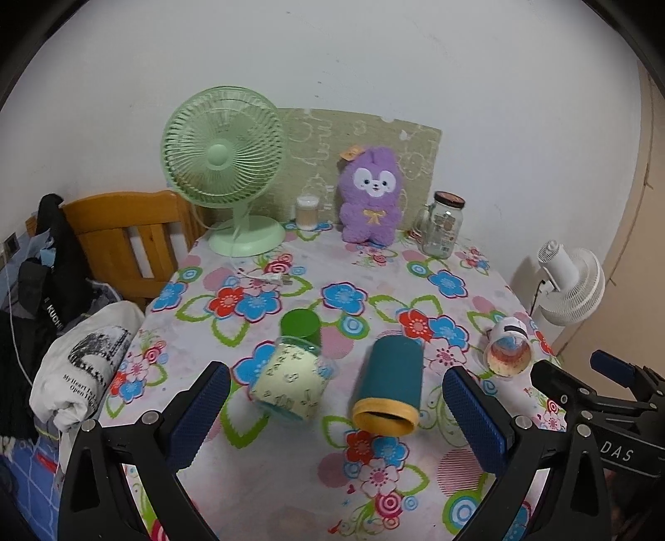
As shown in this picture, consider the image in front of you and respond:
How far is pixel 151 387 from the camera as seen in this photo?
0.797 feet

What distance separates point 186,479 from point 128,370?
174 mm

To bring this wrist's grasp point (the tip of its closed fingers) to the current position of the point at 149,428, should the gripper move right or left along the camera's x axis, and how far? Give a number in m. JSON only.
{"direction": "left", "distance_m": 0.060}

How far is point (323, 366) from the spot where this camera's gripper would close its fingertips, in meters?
0.118

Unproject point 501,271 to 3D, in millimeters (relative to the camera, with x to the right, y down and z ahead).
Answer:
(589, -65, 766)

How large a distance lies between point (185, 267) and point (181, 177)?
7.07 inches

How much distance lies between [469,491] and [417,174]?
0.637m

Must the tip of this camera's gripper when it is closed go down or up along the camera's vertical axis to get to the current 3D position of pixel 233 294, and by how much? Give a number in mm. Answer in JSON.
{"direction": "up", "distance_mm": 28}

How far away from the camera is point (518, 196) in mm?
596

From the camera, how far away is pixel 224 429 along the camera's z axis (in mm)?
226

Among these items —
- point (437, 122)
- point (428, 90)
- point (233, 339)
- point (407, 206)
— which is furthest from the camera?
point (407, 206)

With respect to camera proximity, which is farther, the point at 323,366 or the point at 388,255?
the point at 388,255

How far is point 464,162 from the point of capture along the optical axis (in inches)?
21.42

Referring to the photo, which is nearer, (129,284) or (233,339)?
(233,339)

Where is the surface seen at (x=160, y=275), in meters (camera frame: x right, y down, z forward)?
(-0.540, -0.046, 0.656)

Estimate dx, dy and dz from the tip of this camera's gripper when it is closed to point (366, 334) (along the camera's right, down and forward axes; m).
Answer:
(0.045, 0.028, 0.224)

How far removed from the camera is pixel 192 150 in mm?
310

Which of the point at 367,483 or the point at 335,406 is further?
the point at 335,406

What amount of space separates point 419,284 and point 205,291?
38.0 centimetres

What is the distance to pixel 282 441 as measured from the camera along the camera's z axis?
22.7 cm

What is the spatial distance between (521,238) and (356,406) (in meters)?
0.815

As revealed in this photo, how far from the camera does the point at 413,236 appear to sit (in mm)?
627

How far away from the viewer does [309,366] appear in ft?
0.763

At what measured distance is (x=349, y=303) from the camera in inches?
15.94

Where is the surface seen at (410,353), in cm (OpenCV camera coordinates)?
(8.4, 7.0, 27.0)

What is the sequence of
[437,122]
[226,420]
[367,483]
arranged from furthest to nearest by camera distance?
[437,122] → [226,420] → [367,483]

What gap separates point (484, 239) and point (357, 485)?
74.8 cm
